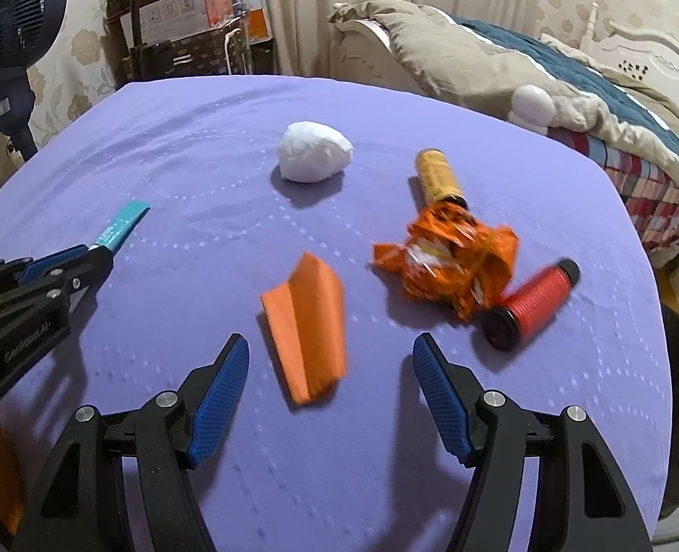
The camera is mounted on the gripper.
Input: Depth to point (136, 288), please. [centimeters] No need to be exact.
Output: ~14 centimeters
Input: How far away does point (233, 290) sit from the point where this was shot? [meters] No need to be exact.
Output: ~0.14 meters
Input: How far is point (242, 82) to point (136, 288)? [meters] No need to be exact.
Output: ~0.32 meters
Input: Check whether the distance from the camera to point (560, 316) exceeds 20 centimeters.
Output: no
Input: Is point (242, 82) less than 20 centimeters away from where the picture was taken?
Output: no
